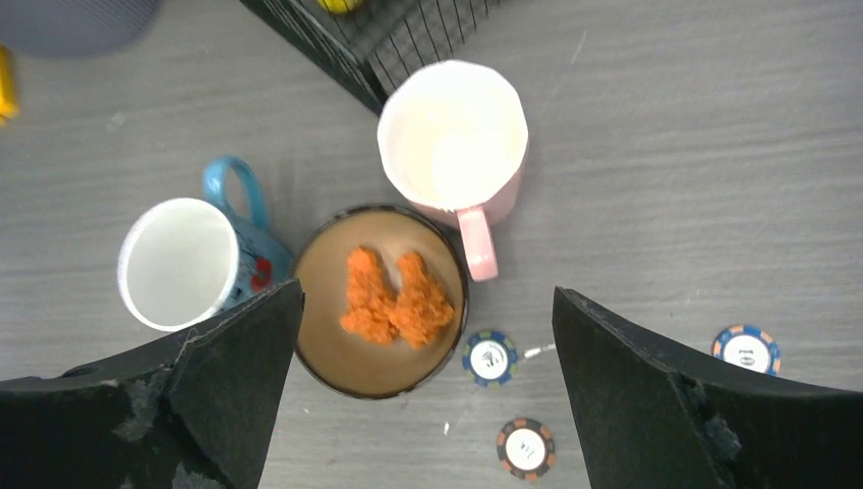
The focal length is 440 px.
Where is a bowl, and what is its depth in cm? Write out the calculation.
Pixel: (366, 371)
Opposite edges: (380, 205), (380, 398)
Apparent span = 398 − 205 = 193 px
True span ≈ 12.3 cm
Depth = focal length × true span / apparent span = 440 × 12.3 / 193 = 28.0 cm
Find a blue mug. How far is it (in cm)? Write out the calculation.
Pixel: (205, 259)
Opposite edges: (119, 285), (266, 212)
Apparent span = √((266 − 119)² + (285 − 212)²) = 164 px
True span ≈ 10.8 cm
Depth = focal length × true span / apparent span = 440 × 10.8 / 164 = 29.0 cm
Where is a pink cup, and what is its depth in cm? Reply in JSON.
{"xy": [451, 124], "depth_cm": 24.6}
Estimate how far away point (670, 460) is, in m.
0.08
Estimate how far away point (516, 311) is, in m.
0.33
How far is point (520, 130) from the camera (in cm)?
23.2
